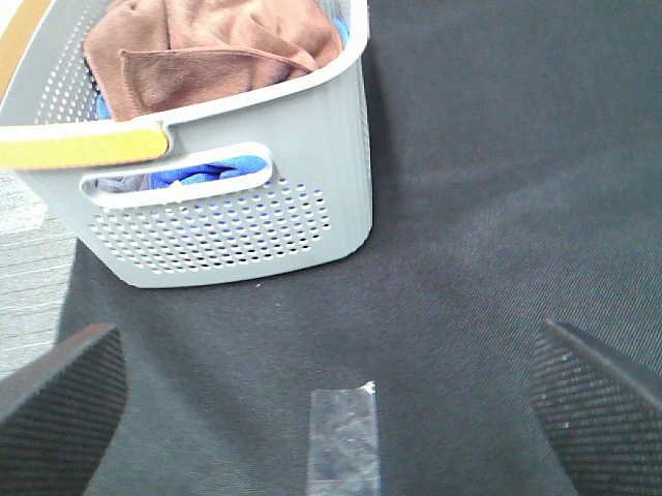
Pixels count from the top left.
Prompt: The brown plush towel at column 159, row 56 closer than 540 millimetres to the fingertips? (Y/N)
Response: Y

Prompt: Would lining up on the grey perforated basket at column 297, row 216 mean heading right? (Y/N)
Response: N

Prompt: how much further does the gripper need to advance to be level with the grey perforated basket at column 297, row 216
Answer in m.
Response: 0.248 metres along the approach axis.

